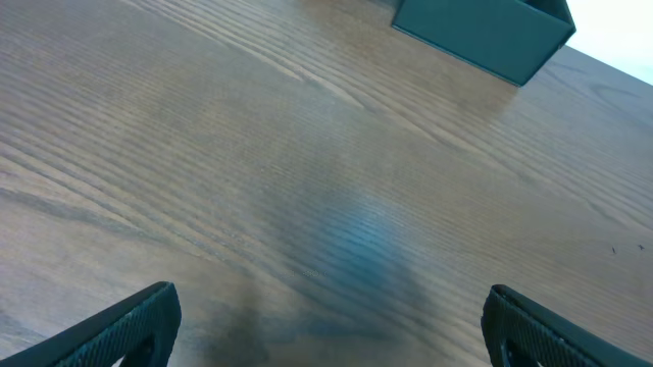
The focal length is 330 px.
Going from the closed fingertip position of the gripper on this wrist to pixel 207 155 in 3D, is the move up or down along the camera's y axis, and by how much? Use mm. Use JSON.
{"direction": "up", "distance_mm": 54}

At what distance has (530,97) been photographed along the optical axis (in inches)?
15.81

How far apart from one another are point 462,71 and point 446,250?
243mm

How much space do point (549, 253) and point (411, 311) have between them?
5.66 inches

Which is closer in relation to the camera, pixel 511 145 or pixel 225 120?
pixel 225 120

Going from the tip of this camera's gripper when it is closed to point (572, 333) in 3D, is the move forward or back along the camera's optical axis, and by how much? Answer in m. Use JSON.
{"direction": "back", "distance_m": 0.030}

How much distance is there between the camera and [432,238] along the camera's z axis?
247mm

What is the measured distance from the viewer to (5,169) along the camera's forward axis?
7.53 inches

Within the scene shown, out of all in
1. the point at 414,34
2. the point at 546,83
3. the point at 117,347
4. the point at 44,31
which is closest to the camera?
the point at 117,347

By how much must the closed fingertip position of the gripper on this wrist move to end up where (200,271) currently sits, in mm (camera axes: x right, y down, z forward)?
(-73, 17, 95)

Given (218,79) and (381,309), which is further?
(218,79)

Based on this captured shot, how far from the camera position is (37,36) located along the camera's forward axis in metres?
0.249

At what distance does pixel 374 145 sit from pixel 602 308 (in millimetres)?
219

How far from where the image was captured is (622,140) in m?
0.407

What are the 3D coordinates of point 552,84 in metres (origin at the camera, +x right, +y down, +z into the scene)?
(0.297, -0.133, 0.436)

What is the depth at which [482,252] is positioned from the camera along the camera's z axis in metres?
0.253

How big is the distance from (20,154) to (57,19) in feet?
0.441

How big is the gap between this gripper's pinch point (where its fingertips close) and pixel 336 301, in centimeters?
11.3

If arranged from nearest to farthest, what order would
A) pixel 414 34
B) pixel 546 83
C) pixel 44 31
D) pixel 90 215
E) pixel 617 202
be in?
1. pixel 90 215
2. pixel 44 31
3. pixel 617 202
4. pixel 414 34
5. pixel 546 83

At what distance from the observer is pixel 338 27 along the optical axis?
368 millimetres

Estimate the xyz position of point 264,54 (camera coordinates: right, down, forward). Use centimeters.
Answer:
(-6.0, -12.1, 30.8)

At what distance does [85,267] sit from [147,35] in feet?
0.667

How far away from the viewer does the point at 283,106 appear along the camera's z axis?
0.913ft

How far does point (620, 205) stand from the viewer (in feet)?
1.092

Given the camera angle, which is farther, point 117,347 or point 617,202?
point 617,202

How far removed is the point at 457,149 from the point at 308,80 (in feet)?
0.502

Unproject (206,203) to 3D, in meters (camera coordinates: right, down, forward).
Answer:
(-0.079, 0.012, 0.214)
